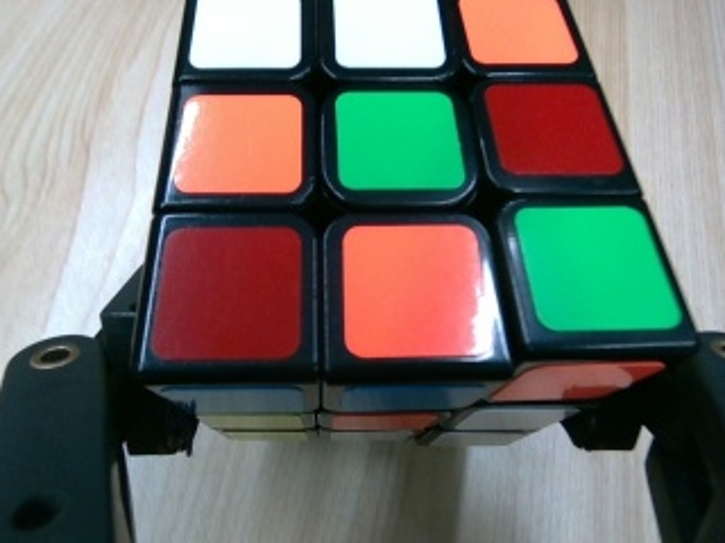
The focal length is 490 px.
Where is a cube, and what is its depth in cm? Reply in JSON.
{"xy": [397, 213], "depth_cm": 6.4}
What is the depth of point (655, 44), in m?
0.18
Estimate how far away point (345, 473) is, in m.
0.12
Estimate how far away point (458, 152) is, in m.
0.07
